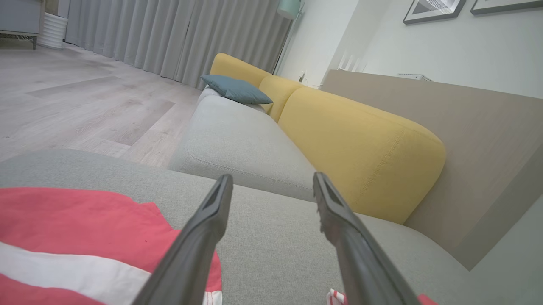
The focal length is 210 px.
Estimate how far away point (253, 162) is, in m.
0.675
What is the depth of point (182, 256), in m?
0.062
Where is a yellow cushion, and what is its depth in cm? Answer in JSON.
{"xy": [378, 153], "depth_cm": 69.4}
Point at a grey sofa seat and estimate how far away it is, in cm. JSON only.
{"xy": [236, 144], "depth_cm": 72.4}
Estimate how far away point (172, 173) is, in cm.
42.2
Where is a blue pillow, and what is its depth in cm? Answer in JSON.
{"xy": [232, 88], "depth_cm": 163.2}
